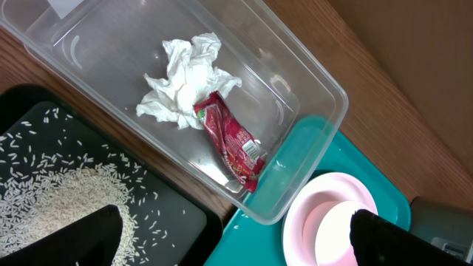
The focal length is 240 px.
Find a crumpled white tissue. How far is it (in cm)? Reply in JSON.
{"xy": [185, 81], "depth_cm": 27.3}
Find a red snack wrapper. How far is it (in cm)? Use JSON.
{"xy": [233, 140], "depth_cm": 30.9}
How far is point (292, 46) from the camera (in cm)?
28.0
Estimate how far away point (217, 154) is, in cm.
33.0
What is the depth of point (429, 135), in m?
0.504
